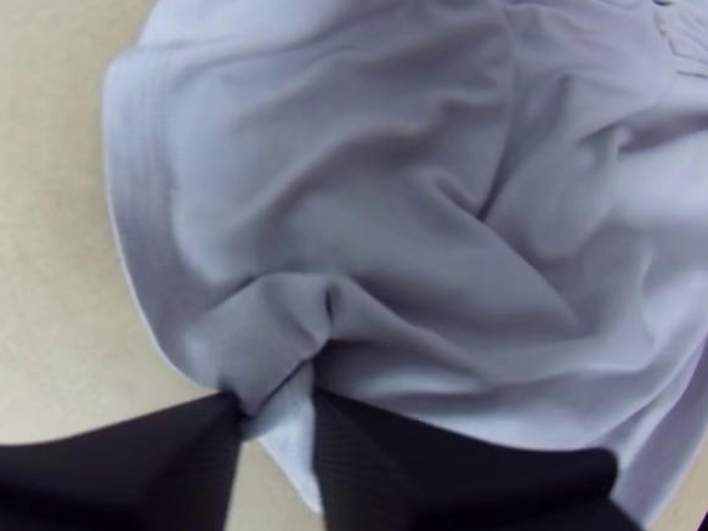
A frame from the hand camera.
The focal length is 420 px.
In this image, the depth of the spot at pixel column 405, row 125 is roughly 12.0 cm.
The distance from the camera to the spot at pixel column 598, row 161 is 13.7 cm.
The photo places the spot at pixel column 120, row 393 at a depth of 10.7 cm.
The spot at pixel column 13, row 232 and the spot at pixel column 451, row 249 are 13.6 cm apart.
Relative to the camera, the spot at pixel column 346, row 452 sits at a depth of 7.2 cm.
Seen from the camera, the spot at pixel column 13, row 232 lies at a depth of 10.1 cm.
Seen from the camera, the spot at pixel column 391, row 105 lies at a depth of 12.2 cm.
